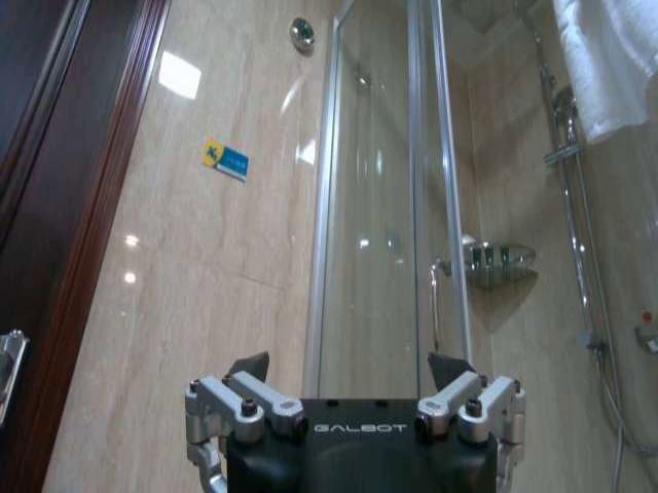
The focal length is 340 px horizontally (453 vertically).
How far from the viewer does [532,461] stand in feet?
3.75

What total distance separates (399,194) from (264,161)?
0.43m

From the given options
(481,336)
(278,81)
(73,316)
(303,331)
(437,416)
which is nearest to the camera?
(437,416)

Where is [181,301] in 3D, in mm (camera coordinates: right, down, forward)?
(-350, 89, 773)

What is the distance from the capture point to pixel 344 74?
46.68 inches

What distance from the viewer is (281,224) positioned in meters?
0.96

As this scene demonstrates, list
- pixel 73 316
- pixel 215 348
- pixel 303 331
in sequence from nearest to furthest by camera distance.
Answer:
pixel 73 316
pixel 215 348
pixel 303 331

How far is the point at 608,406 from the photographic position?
1.01 meters

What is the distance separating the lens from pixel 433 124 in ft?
2.35

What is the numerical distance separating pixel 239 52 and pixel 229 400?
3.436ft

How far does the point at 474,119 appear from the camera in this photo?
1.69 m

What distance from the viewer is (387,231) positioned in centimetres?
76.7

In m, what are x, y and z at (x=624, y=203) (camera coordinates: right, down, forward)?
(0.954, -0.113, 1.085)

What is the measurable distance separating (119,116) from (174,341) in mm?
426

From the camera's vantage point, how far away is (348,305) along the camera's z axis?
837 millimetres

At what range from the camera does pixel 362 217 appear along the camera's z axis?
87.2 cm

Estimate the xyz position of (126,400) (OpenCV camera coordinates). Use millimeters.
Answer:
(-418, 229, 675)

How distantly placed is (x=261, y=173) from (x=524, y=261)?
40.42 inches

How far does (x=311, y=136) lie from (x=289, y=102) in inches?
4.17

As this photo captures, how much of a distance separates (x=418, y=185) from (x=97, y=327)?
696mm

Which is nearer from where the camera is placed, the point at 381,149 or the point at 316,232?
the point at 381,149

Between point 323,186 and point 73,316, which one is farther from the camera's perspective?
point 323,186

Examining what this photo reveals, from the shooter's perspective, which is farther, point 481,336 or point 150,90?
point 481,336
